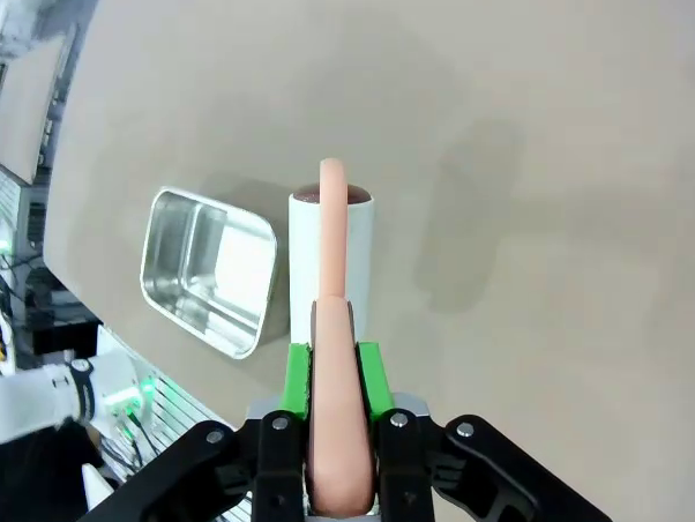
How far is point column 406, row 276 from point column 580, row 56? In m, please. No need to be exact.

They're about 0.23m apart.

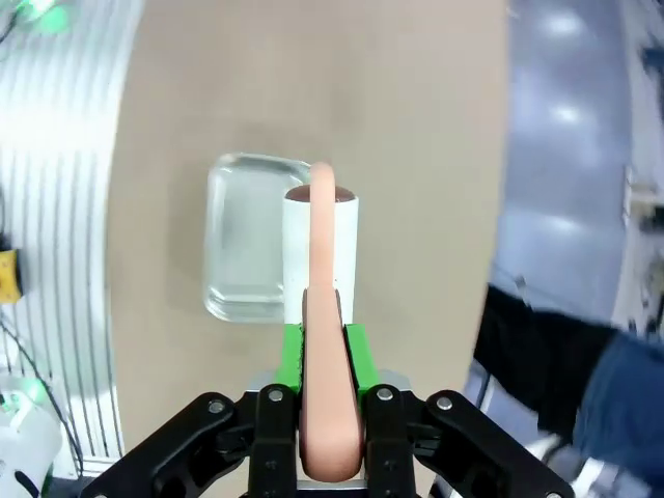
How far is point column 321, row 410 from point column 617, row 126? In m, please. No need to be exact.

They're about 2.83m apart.

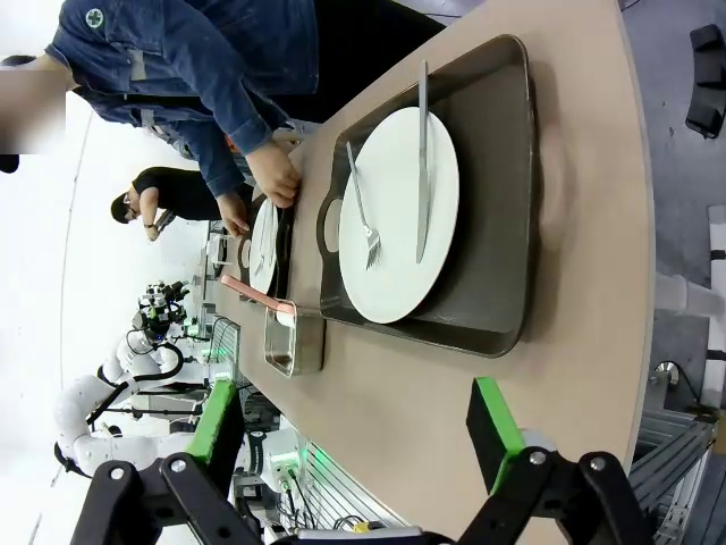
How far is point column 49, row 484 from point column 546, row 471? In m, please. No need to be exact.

They're about 5.05m apart.

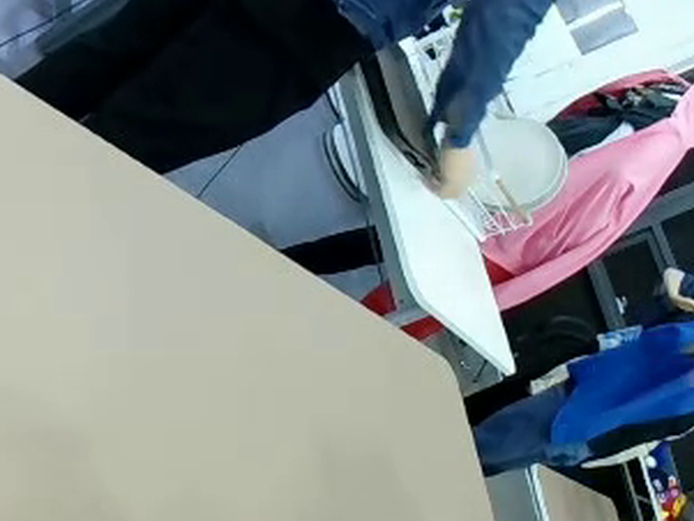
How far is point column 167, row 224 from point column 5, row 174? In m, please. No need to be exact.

They're about 0.19m apart.

